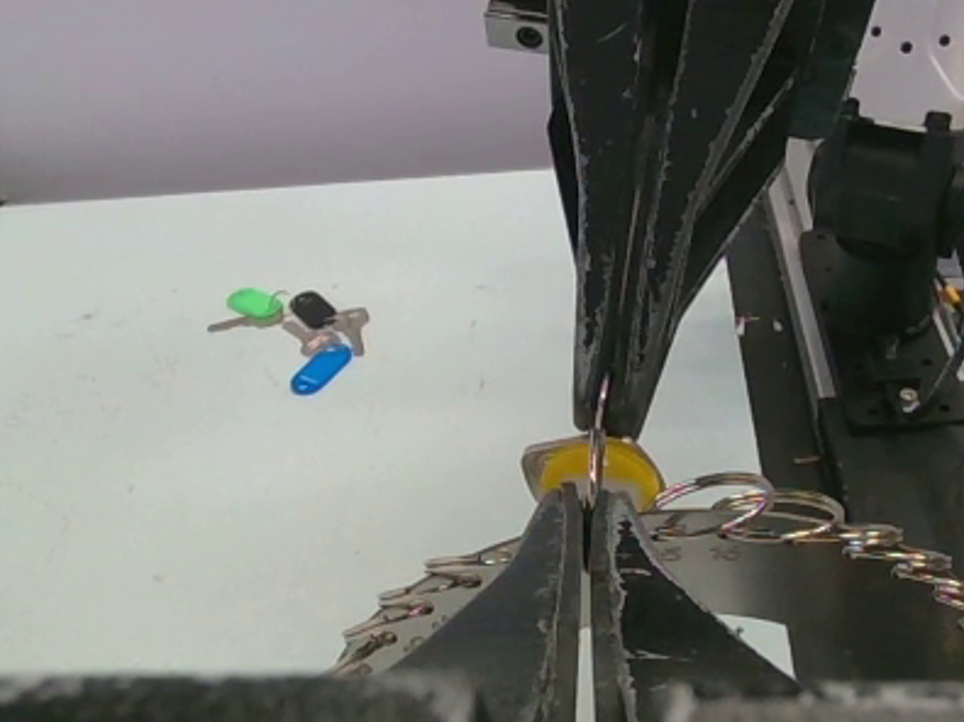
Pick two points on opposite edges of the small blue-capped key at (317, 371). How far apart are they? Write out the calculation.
Real size ≈ 4.6 cm
Edges: (294, 392), (346, 347)
Size in pixels = sqrt((346 - 294)^2 + (392 - 347)^2) = 69 px
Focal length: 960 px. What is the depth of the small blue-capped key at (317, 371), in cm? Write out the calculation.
Distance = focal length * real size / size in pixels = 960 * 4.6 / 69 = 64.0 cm
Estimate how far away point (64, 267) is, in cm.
74.4
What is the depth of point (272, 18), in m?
0.792
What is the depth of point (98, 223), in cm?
79.3
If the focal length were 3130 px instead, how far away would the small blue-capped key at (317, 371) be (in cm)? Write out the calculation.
Distance = focal length * real size / size in pixels = 3130 * 4.6 / 69 = 208.7 cm
